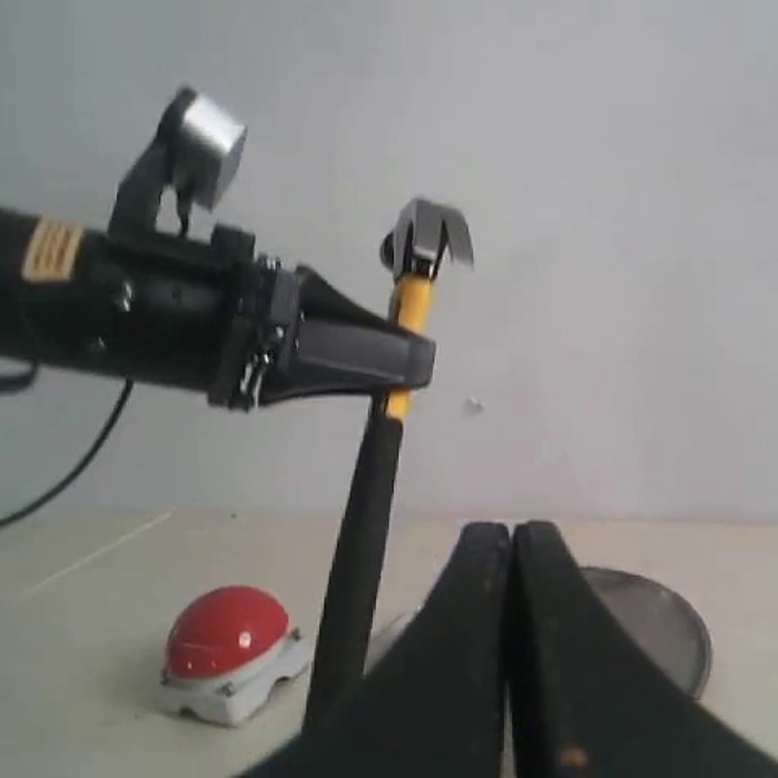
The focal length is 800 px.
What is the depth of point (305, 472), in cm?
93.9
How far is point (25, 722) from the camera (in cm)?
63.8
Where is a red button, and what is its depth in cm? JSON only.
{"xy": [227, 629], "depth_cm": 58.9}
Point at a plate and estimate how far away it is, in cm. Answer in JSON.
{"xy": [663, 624], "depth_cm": 56.9}
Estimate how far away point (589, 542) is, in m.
0.744
